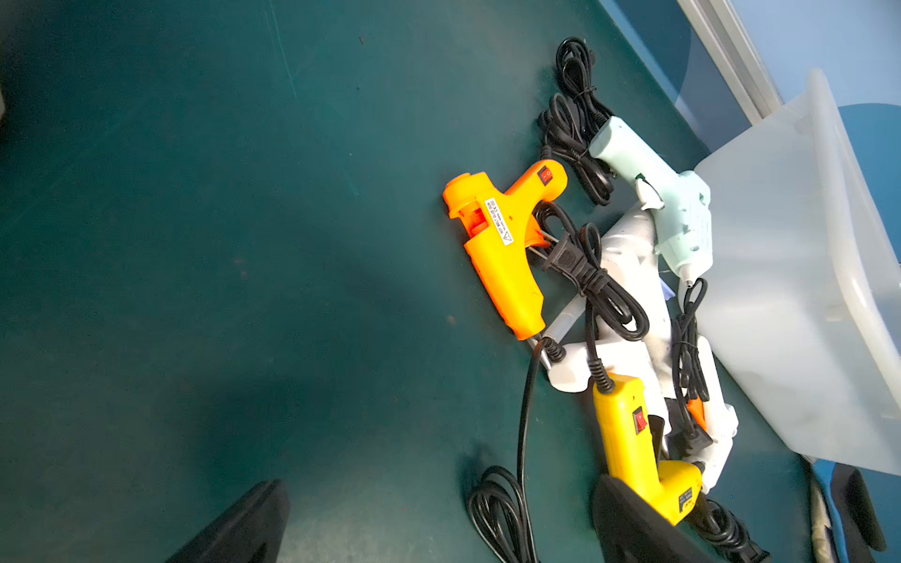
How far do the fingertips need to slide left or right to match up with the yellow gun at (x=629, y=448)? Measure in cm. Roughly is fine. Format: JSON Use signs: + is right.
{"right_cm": 11}
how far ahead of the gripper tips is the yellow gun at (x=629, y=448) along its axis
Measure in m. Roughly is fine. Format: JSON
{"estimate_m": 0.07}
